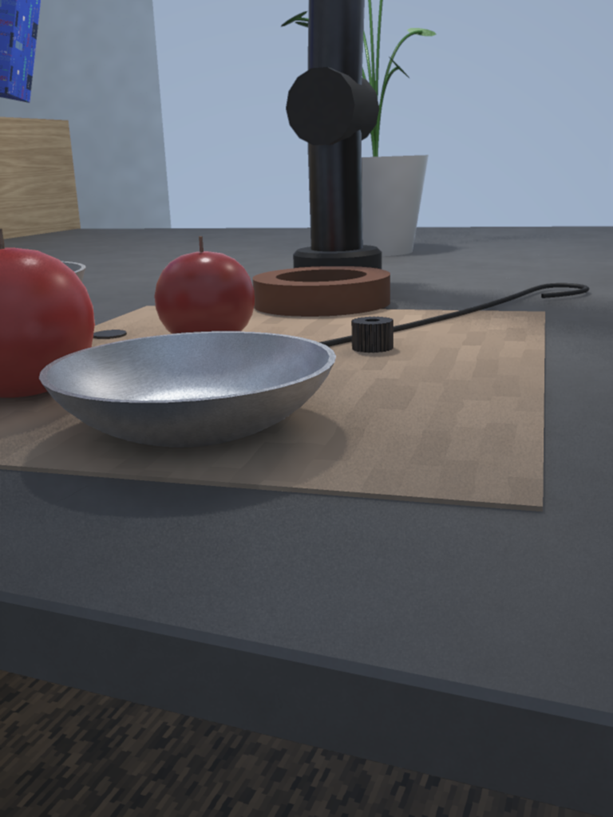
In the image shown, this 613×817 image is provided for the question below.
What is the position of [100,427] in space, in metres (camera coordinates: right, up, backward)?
(-0.084, -0.008, -0.328)

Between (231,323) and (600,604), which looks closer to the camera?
(600,604)

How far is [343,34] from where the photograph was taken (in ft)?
2.312

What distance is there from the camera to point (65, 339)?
0.407 meters

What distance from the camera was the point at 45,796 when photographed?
3.641ft

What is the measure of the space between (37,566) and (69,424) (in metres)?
0.141

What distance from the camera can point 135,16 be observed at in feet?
16.005

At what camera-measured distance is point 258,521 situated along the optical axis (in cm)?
27.6

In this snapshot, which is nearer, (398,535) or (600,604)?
(600,604)

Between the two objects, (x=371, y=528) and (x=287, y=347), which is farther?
(x=287, y=347)

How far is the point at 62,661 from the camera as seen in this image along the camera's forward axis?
0.763ft

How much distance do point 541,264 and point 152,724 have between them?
0.887 metres

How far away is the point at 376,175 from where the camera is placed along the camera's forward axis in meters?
0.967

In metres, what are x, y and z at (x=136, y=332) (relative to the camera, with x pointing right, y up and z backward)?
(-0.124, 0.056, -0.591)

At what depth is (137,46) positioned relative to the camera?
492.5cm

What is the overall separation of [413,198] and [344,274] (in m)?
0.340
